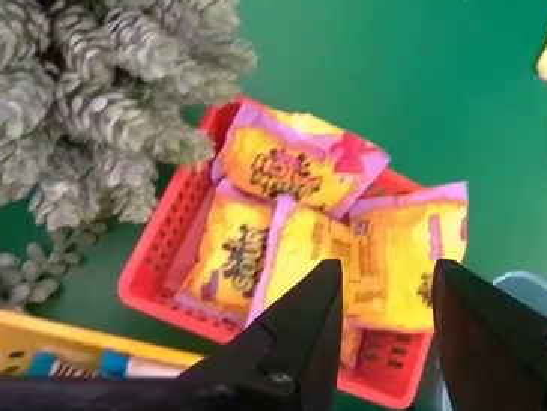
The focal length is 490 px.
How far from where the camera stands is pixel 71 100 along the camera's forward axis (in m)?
0.172

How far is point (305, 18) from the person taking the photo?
1.083 ft

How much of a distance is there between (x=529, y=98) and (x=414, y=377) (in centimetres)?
24.8

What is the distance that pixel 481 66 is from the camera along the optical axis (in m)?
0.357

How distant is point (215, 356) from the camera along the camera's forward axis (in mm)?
66

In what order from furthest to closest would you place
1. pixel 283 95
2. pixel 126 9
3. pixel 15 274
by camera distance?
pixel 283 95
pixel 15 274
pixel 126 9

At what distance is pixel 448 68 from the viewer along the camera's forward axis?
0.349 metres

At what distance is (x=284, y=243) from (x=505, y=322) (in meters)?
0.203

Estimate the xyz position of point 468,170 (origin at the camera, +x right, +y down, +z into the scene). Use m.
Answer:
(0.140, -0.025, 0.337)

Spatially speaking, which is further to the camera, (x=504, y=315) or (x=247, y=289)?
(x=247, y=289)

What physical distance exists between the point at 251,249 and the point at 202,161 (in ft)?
0.238

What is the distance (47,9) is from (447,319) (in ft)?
0.542

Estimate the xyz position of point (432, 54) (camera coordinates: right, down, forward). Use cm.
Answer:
(11.8, -11.2, 34.8)

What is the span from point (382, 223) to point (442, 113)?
122mm

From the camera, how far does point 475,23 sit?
0.363m

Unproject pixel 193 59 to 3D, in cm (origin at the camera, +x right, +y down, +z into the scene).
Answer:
(-3.2, -6.0, 20.3)

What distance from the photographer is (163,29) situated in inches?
7.24

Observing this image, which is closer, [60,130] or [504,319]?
[504,319]

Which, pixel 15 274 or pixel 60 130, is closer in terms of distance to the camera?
pixel 60 130

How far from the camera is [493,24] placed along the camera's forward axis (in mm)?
366

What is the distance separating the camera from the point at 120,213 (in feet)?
0.722

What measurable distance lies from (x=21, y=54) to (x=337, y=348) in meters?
0.139

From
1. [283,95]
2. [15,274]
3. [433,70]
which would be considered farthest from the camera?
[433,70]
